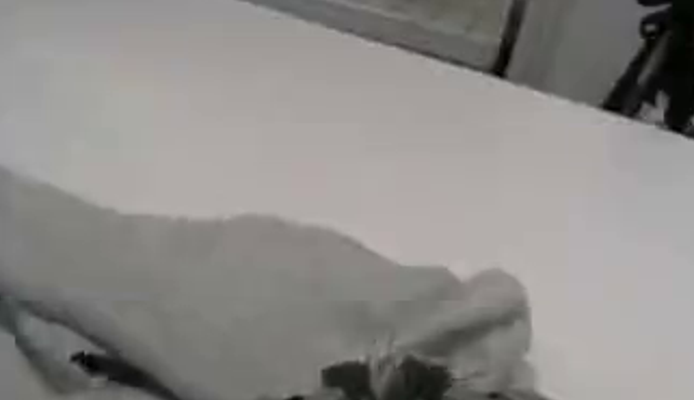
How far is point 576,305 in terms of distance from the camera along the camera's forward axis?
1.104 feet

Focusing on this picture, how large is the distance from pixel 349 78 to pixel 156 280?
1.017 ft

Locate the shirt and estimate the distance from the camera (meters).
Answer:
(210, 303), 0.289 meters

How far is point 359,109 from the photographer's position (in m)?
0.517

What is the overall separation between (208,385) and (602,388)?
159 mm

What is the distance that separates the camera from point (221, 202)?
14.62 inches

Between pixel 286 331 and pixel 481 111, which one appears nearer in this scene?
pixel 286 331

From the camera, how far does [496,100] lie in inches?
23.02

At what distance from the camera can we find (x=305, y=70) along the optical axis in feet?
1.883

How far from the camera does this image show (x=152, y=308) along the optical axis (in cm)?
28.1

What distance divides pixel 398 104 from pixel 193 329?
0.308 metres

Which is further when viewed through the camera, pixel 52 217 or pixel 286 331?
pixel 52 217

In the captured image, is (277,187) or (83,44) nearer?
(277,187)

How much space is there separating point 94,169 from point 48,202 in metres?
0.045

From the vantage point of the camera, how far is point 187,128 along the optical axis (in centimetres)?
44.3

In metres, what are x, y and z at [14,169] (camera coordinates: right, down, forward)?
(-0.168, -0.015, 0.366)

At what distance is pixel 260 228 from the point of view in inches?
13.33

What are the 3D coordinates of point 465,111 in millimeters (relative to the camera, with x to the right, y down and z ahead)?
(91, -67, 547)
